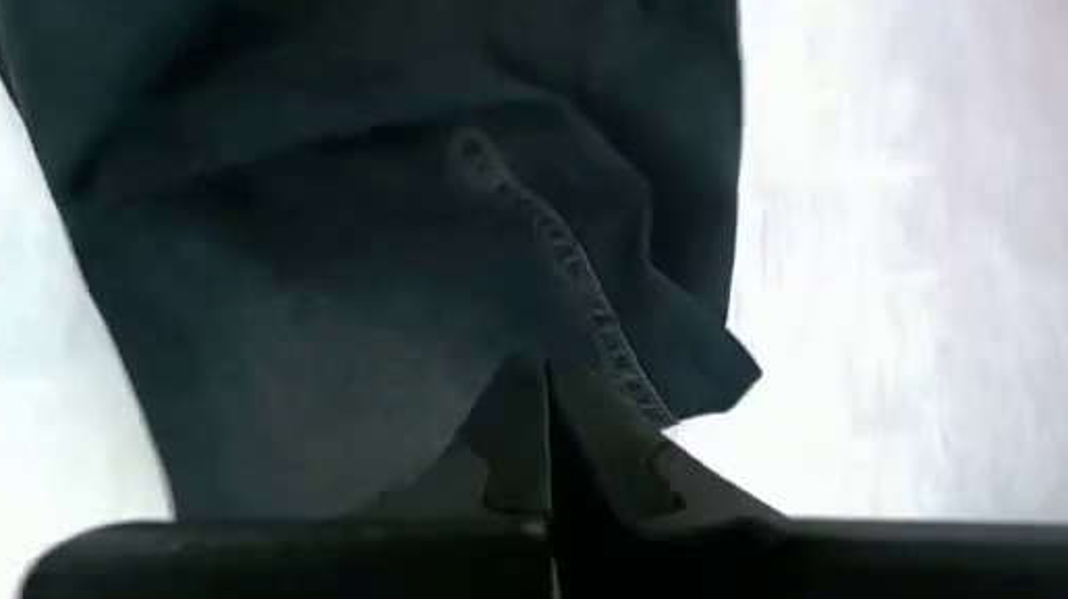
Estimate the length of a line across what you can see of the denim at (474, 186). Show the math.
Physical size ≈ 27.9 cm
Edges: (61, 210), (736, 172)
Size in pixels = sqrt((736 - 61)^2 + (210 - 172)^2) = 676 px
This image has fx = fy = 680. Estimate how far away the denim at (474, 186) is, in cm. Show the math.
Depth = focal length * physical size / size in pixels = 680 * 27.9 / 676 = 28.1 cm
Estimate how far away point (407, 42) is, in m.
0.28
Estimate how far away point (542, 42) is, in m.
0.29
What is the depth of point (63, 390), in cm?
26.9
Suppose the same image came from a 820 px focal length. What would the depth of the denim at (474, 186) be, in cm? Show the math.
Depth = focal length * physical size / size in pixels = 820 * 27.9 / 676 = 33.8 cm
